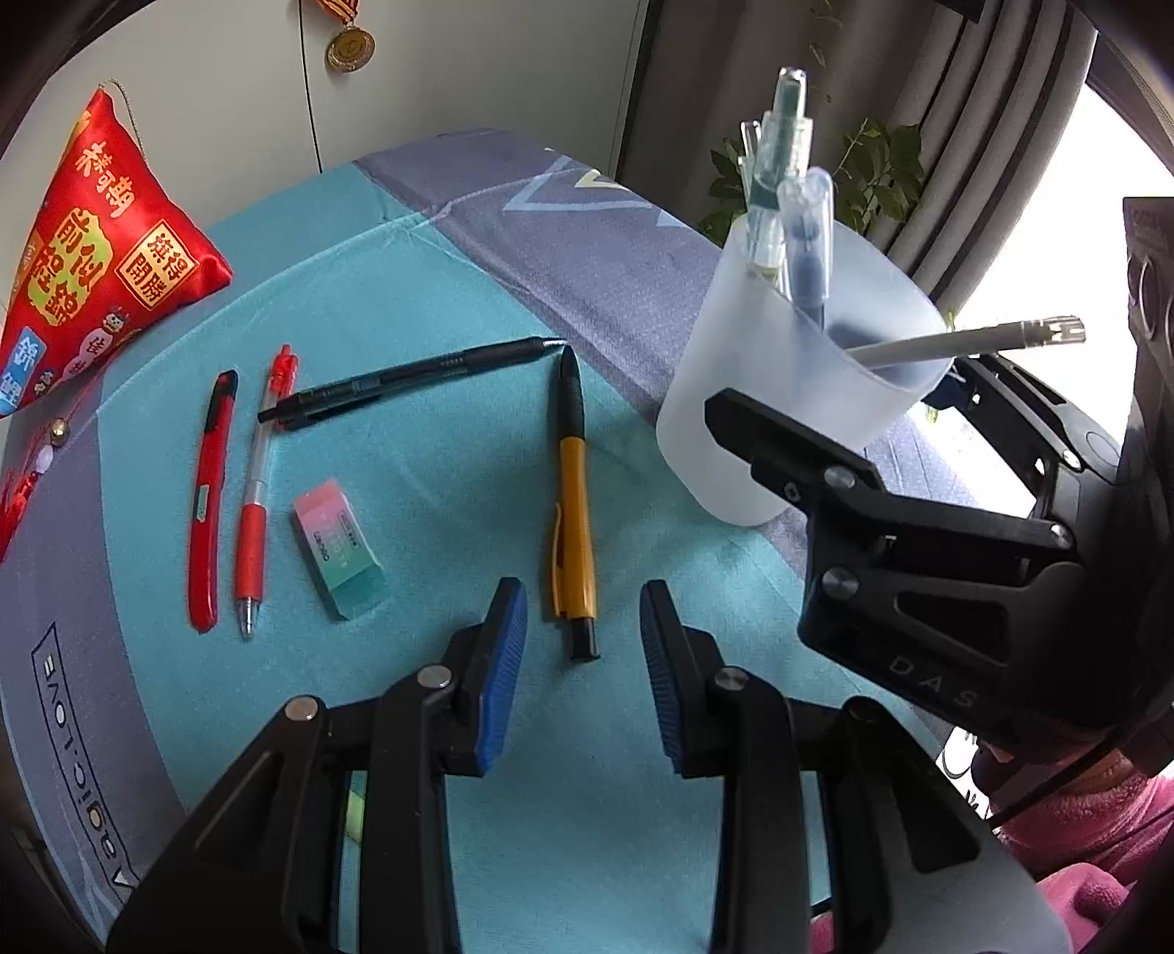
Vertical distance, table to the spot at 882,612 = 0.085 m.
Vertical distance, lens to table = 0.146 m.
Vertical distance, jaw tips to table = 0.016 m.
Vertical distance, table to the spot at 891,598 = 0.086 m.
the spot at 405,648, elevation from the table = 0.000 m.
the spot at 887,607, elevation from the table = 0.086 m.
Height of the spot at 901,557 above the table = 0.079 m.
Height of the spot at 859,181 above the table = 0.016 m.
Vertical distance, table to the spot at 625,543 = 0.000 m.
